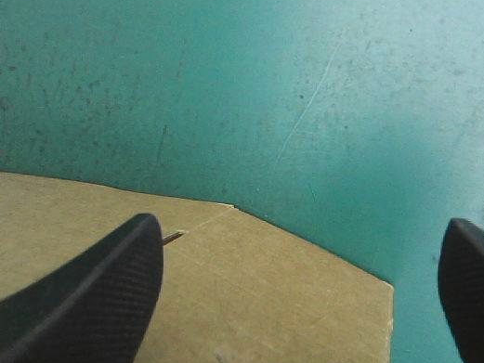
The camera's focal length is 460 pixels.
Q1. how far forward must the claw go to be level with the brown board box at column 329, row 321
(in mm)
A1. 46

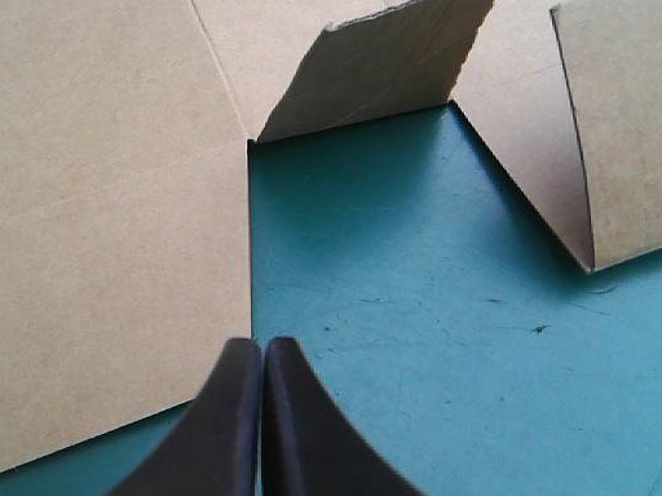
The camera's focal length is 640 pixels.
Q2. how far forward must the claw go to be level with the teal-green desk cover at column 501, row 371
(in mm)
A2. 98

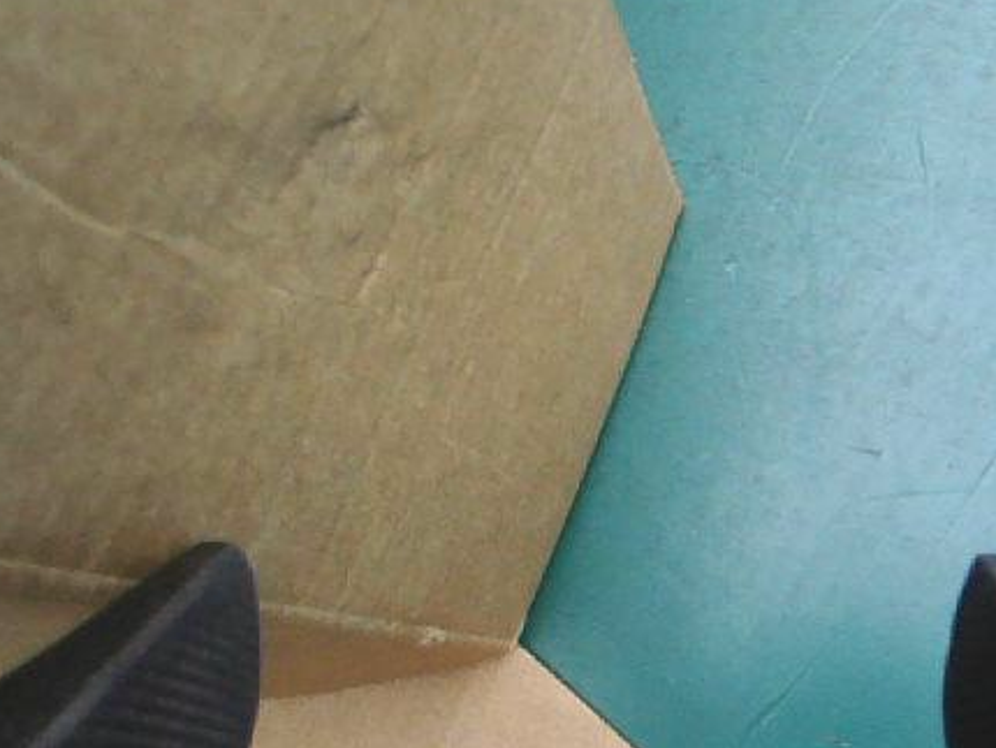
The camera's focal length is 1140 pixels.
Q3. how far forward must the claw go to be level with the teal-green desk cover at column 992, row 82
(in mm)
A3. 149

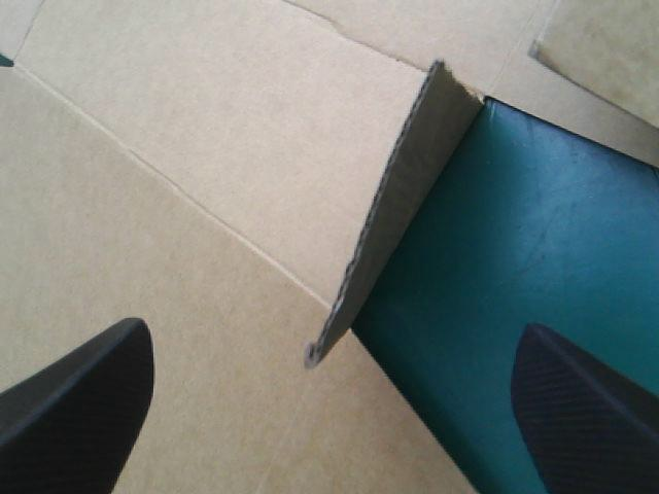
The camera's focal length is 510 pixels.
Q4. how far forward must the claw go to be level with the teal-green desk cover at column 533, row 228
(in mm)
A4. 66

